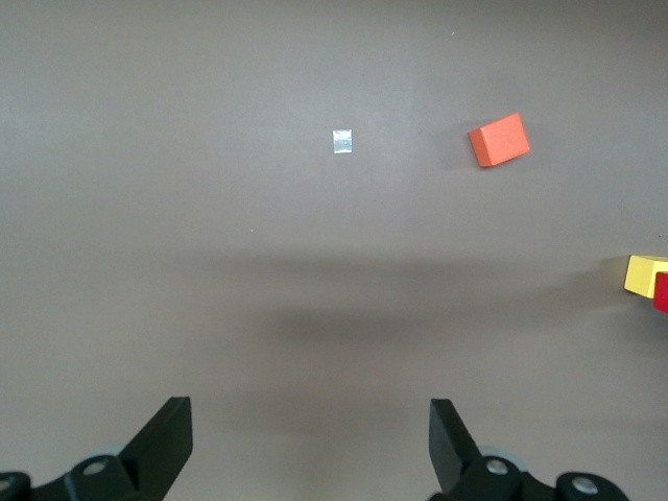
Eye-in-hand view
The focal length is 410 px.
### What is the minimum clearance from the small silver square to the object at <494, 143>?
149 mm

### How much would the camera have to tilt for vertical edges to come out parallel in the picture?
80°

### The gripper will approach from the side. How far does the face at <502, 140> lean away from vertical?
88°

